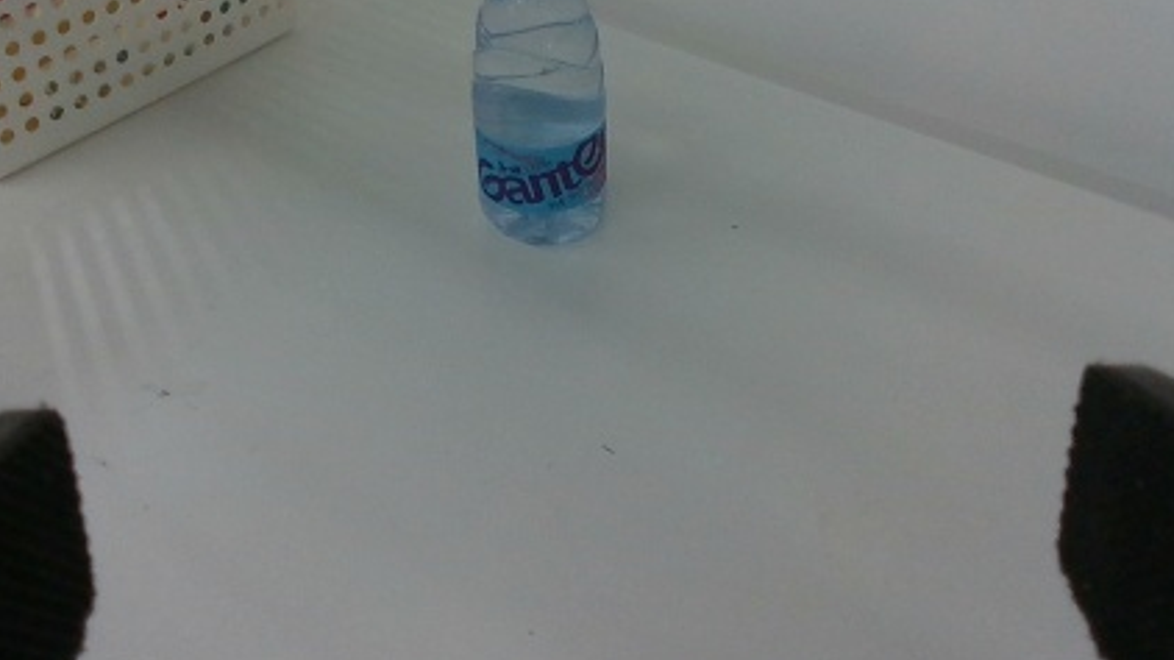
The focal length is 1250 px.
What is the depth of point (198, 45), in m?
0.782
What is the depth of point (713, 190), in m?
0.673
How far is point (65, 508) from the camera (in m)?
0.120
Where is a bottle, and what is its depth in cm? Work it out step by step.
Position in the image: (538, 51)
Opposite edges: (474, 75), (602, 75)
Span in the image = 602 − 474 = 128 px
Actual span ≈ 6.1 cm
Depth = focal length × actual span / span in the image = 1250 × 6.1 / 128 = 59.6 cm
